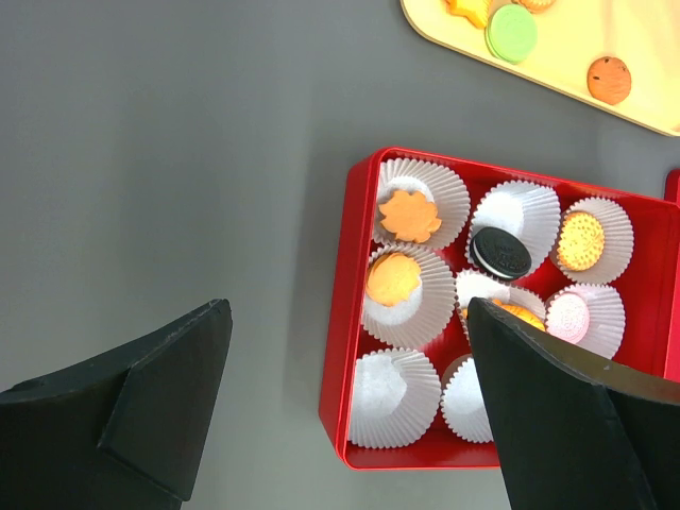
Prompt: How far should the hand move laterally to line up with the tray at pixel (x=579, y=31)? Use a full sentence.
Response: Relative to the jaws, the side-to-side position of the tray at pixel (x=579, y=31) is 195 mm right.

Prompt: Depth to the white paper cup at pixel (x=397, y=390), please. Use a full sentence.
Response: Measured from the camera, the white paper cup at pixel (x=397, y=390) is 311 mm away.

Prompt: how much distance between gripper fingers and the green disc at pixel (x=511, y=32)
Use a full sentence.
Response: The distance from the fingertips to the green disc at pixel (x=511, y=32) is 291 mm.

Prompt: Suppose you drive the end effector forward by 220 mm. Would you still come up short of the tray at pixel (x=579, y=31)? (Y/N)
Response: Y

